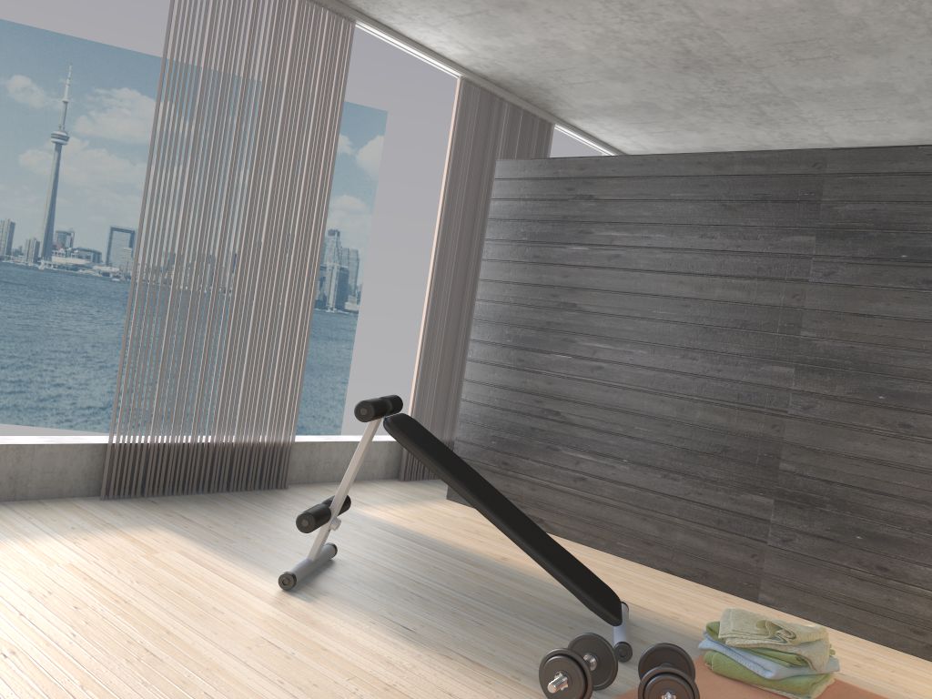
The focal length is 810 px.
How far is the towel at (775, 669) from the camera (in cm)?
290.5
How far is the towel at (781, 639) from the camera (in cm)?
290.0
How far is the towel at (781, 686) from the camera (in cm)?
288.1
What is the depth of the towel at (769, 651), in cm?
292.9
